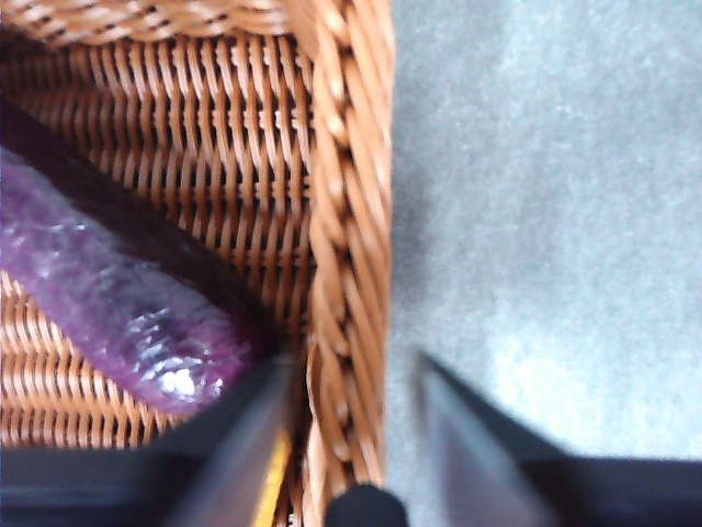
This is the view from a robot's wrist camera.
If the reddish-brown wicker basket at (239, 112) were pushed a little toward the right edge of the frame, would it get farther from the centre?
no
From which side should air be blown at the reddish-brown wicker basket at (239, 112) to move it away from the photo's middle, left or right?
right
